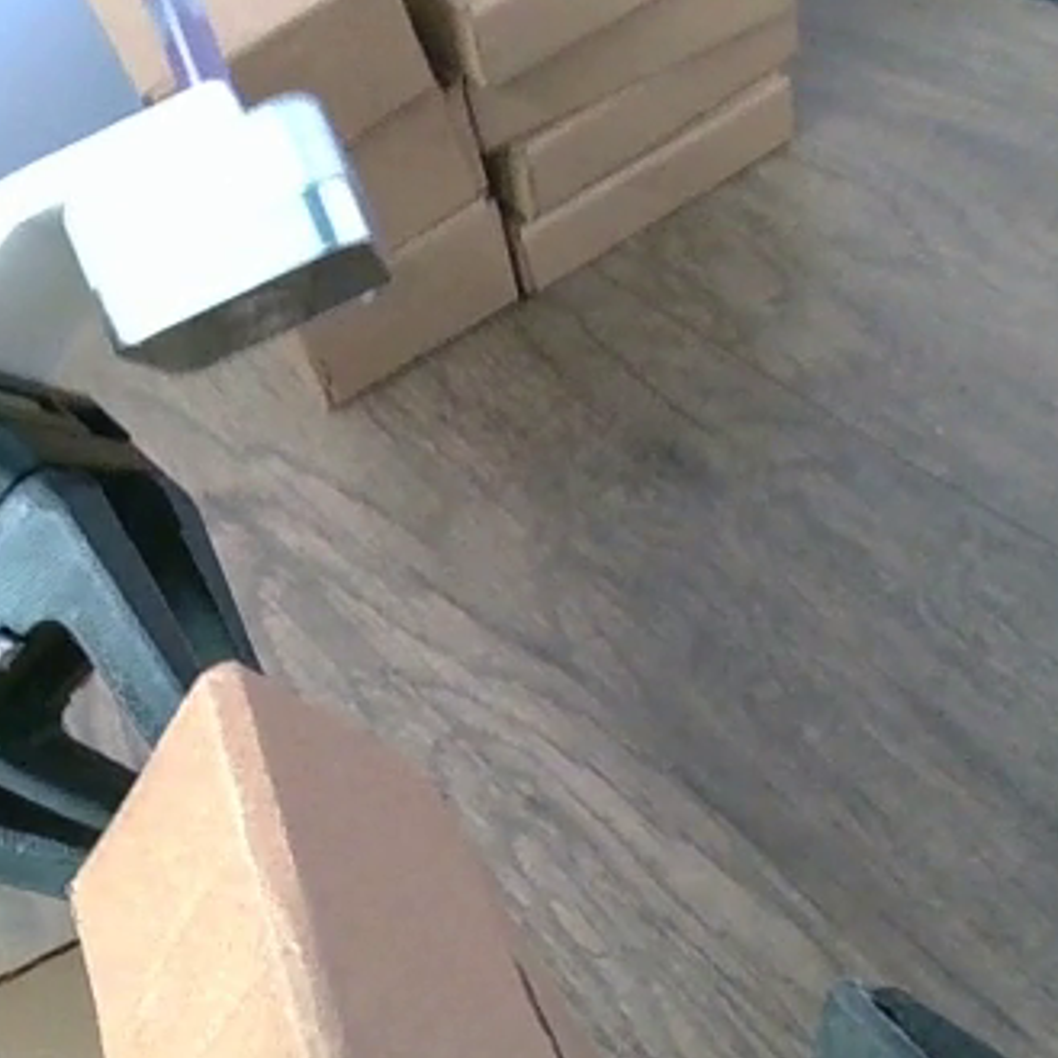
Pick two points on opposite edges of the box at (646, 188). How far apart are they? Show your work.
Physical size ≈ 13.3 cm
Opposite edges: (520, 262), (789, 105)
Apparent size = √((789 − 520)² + (262 − 105)²) = 311 px
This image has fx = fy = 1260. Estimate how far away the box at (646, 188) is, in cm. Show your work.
Depth = focal length × physical size ÷ apparent size = 1260 × 13.3 ÷ 311 = 53.9 cm
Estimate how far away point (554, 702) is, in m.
0.415
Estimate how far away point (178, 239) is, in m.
0.183
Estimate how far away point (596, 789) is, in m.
0.392
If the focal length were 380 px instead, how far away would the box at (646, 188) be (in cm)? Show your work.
Depth = focal length × physical size ÷ apparent size = 380 × 13.3 ÷ 311 = 16.3 cm
